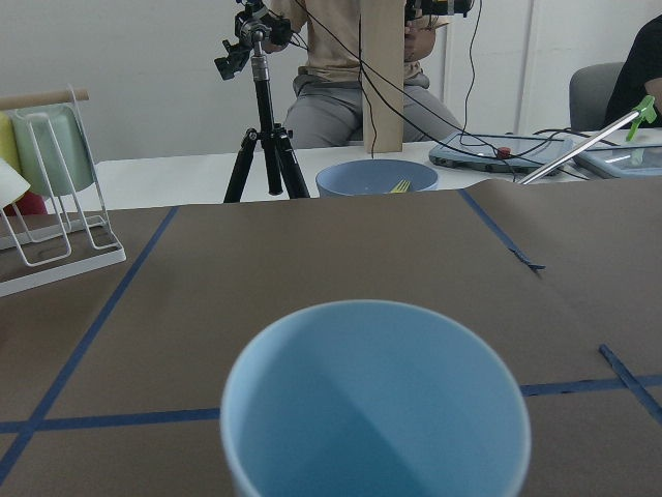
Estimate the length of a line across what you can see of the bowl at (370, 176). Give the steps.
True span ≈ 19.6 cm
Edge pixels: (315, 180), (436, 173)
Apparent span = √((436 - 315)² + (180 - 173)²) = 121 px
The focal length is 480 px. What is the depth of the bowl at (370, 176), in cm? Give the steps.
Depth = focal length · true span / apparent span = 480 · 19.6 / 121 = 77.8 cm
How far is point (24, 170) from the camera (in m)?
0.496
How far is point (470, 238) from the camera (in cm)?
53.5
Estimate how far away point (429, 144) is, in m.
1.293
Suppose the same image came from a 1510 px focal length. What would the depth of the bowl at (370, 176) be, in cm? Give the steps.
Depth = focal length · true span / apparent span = 1510 · 19.6 / 121 = 244.6 cm
